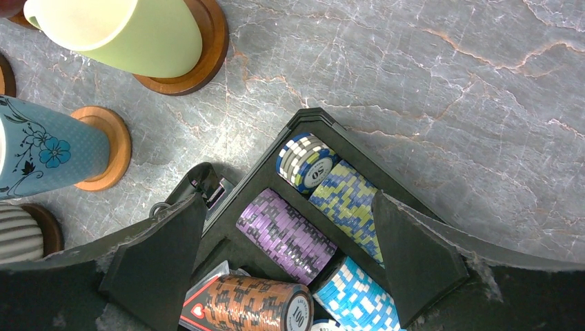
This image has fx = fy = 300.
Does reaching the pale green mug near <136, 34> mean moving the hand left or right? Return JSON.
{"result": "left"}
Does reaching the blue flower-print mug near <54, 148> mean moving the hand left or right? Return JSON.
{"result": "left"}
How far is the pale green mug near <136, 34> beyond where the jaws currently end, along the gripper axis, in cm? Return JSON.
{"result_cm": 11.0}
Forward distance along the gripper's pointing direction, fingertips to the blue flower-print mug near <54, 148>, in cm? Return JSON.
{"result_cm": 7.7}
